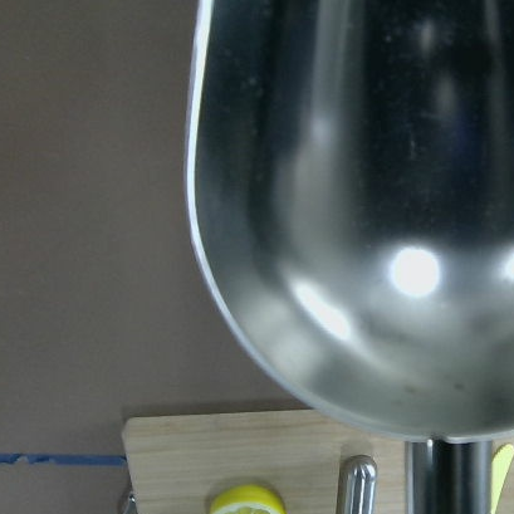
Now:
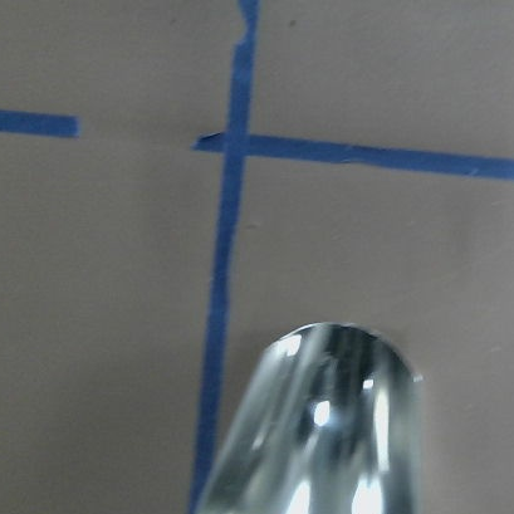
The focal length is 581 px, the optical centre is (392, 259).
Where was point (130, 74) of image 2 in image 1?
out of view
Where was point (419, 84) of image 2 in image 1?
out of view
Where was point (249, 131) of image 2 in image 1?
out of view
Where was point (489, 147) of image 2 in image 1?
out of view
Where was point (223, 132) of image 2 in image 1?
out of view
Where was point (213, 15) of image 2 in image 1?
out of view
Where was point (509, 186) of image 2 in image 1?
out of view
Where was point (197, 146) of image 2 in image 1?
out of view
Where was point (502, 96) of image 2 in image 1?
out of view
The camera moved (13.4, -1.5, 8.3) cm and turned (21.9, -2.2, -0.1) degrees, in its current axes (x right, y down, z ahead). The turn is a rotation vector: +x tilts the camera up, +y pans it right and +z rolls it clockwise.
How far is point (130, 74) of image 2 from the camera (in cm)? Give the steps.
In image 1: out of view, so can't triangulate
Depth by eye ≈ 27.0 cm
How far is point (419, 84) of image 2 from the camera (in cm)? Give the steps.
In image 1: out of view, so can't triangulate
Depth by eye ≈ 27.9 cm
